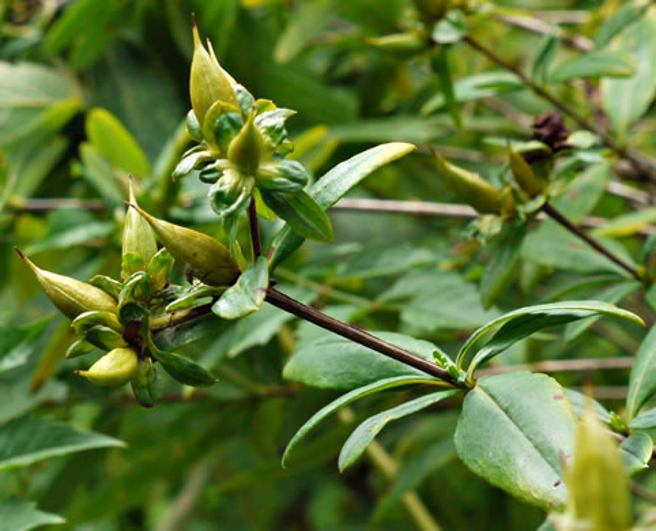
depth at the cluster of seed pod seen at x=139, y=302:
16.5cm
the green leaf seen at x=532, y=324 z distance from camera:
17.5cm
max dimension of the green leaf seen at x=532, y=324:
2.8cm
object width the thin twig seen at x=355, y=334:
0.2cm
